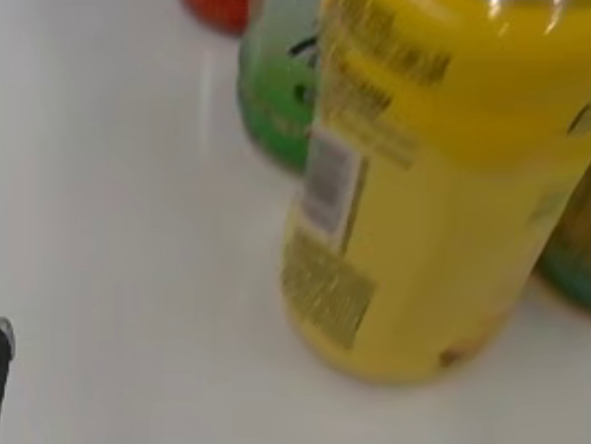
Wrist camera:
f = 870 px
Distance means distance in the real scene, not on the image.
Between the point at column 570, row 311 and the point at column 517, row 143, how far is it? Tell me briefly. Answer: Looks like 0.097 m.
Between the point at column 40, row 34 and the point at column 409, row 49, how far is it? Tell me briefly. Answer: Looks like 0.195 m.
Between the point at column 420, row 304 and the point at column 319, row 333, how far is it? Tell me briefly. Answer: Looks like 0.033 m.
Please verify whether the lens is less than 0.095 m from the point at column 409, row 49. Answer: No
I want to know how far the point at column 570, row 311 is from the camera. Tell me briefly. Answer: Depth: 0.241 m.
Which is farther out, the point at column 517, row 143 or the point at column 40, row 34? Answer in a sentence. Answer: The point at column 40, row 34, it's more distant.
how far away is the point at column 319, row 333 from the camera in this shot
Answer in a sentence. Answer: The camera is 0.221 m from the point at column 319, row 333.
